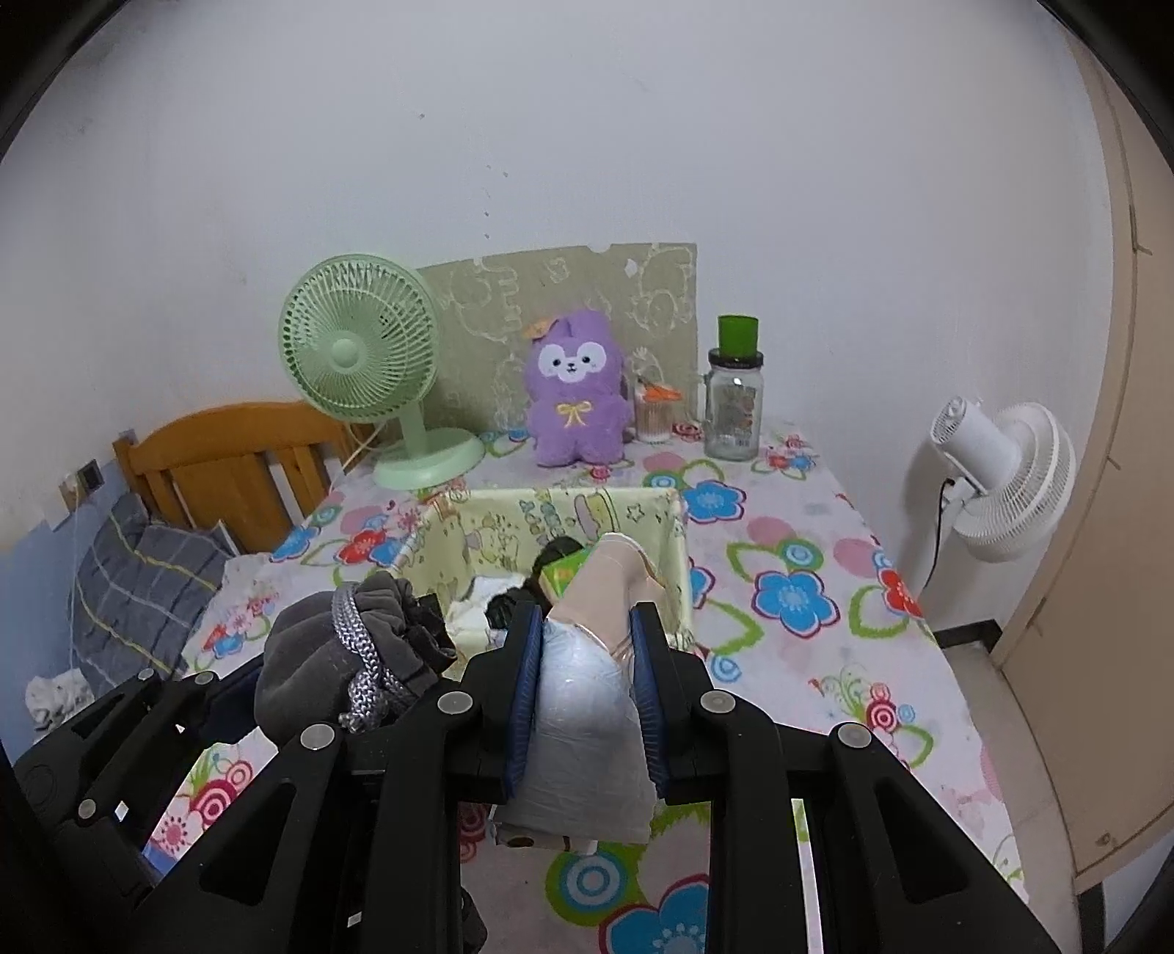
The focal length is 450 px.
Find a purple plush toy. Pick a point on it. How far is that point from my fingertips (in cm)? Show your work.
Where the fingertips would meet: pixel (587, 626), depth ≈ 12.9 cm
Purple plush toy: pixel (580, 415), depth ≈ 57.0 cm
Ahead = object depth - fingertip depth = 57.0 - 12.9 = 44.1 cm
Right of the fingertips ≈ -0.5 cm
Down from the fingertips ≈ -14.7 cm
Straight-line distance = √(ahead² + right² + down²) = √(44.1² + (-0.5)² + (-14.7)²) = 46.5 cm
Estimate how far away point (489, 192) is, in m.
0.53
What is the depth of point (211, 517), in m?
0.84
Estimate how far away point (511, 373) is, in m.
0.68
